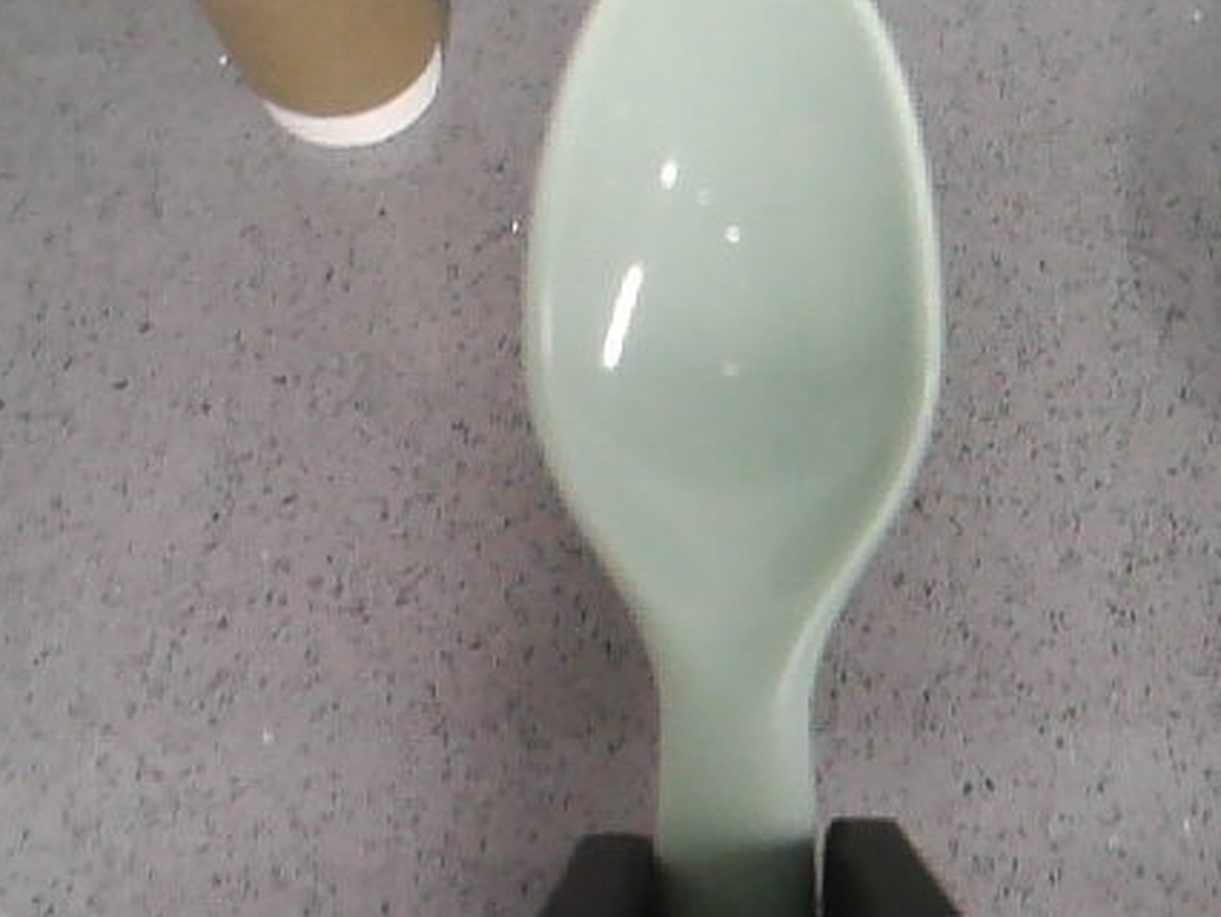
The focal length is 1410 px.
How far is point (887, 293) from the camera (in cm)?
15.1
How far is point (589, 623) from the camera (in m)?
0.39
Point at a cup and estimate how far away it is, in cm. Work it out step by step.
Position in the image: (333, 24)
Opposite edges: (222, 42), (439, 42)
Apparent size = 439 − 222 = 217 px
Real size ≈ 6.3 cm
Distance from the camera = focal length × real size ÷ apparent size = 1410 × 6.3 ÷ 217 = 40.9 cm
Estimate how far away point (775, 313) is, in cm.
15.1
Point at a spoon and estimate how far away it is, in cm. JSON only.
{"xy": [735, 262], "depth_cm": 15.4}
